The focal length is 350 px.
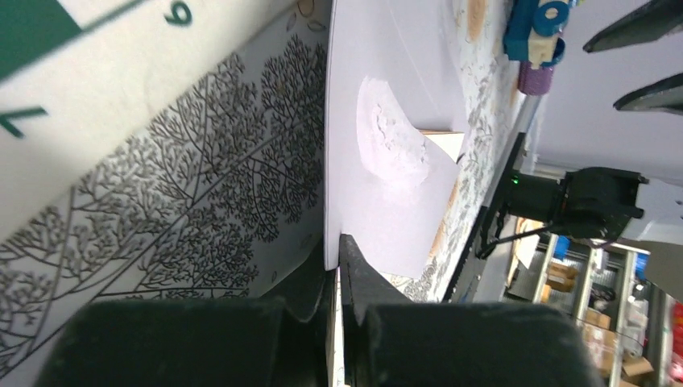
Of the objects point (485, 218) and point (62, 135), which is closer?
point (62, 135)

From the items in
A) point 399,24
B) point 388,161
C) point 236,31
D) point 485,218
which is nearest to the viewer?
point 236,31

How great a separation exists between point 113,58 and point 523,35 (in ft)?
1.151

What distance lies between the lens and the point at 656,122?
63.8 cm

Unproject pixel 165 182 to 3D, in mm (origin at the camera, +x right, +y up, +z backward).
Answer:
(-44, 4, -85)

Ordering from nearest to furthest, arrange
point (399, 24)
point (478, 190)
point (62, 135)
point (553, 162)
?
point (62, 135) → point (399, 24) → point (478, 190) → point (553, 162)

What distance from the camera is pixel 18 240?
0.064m

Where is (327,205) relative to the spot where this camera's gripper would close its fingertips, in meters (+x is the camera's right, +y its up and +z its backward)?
(-0.004, 0.015, 0.021)

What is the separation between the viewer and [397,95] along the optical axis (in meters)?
0.176

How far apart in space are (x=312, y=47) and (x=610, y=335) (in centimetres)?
419.7

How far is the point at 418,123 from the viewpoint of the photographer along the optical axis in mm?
208

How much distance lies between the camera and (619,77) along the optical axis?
2.005 ft

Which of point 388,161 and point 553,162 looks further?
point 553,162

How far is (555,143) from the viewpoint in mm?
780

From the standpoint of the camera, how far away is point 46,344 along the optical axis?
0.236 ft

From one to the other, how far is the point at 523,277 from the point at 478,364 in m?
4.501

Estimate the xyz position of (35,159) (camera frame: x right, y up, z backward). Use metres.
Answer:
(-0.057, 0.007, -0.063)

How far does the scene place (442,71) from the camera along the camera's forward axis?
0.721ft

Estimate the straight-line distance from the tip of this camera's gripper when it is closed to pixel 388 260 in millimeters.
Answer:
76

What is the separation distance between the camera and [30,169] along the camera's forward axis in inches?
2.48

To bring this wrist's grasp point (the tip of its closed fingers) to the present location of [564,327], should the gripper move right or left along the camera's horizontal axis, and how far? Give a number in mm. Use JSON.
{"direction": "right", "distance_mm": 23}

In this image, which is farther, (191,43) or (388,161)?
(388,161)

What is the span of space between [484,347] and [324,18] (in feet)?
0.388

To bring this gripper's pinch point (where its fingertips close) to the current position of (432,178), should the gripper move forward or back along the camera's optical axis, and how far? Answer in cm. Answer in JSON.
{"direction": "forward", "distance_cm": 9.6}

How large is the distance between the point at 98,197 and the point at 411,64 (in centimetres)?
15.7

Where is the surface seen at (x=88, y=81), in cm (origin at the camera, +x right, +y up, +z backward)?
(-5.0, 2.3, -6.7)

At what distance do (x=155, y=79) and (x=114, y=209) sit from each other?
0.030 metres
